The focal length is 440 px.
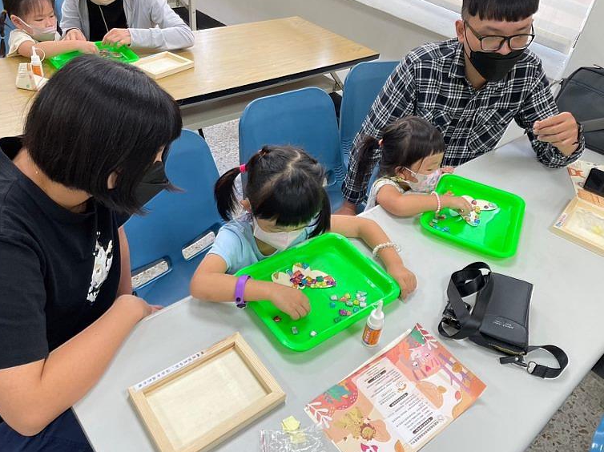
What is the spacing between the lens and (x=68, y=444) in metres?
0.86

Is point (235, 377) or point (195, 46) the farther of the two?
point (195, 46)

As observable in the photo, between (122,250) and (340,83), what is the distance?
1.67m

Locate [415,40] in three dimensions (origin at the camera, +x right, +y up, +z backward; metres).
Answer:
(0.75, 1.23, -2.87)

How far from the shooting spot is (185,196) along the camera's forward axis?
1340 millimetres

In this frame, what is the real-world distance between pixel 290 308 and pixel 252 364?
13cm

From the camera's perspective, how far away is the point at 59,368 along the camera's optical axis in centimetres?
72

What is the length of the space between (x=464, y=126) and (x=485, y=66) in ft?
0.94

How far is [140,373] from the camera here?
2.57 ft

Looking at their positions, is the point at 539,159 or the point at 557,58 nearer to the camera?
the point at 539,159

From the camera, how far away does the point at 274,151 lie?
105cm

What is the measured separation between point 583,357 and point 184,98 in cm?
158

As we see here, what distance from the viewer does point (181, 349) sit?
0.83 meters

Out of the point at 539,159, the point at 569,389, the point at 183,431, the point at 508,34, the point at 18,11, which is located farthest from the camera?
the point at 18,11

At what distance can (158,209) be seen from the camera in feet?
4.20

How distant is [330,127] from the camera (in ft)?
5.70

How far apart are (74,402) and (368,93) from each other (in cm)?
163

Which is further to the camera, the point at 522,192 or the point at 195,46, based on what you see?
the point at 195,46

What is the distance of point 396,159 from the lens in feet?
4.32

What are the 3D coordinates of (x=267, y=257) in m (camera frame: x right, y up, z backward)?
(-0.08, -0.08, -1.06)

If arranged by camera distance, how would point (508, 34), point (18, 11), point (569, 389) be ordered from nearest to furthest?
point (569, 389)
point (508, 34)
point (18, 11)

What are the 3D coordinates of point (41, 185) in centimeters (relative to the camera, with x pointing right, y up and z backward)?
(-44, 7, -75)

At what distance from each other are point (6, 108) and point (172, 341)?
131cm
